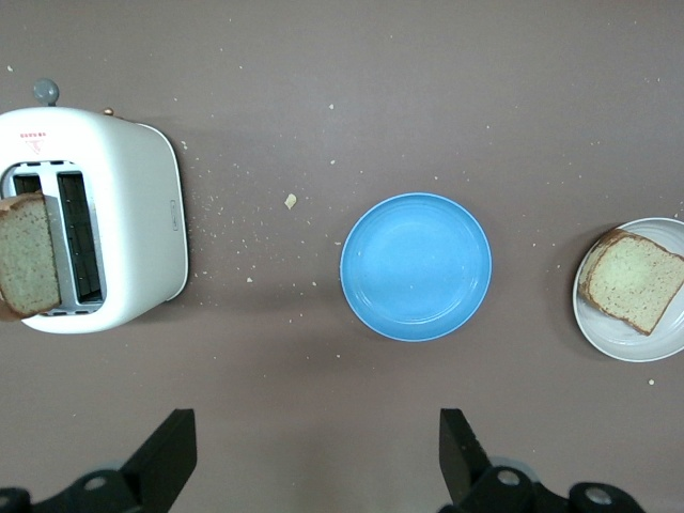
Considering only the image's vertical axis, the way the blue plate at (417, 255) lies from the toaster is down.
To place the toaster at the blue plate at (417, 255), the robot would have to move it horizontally to the right in the image.
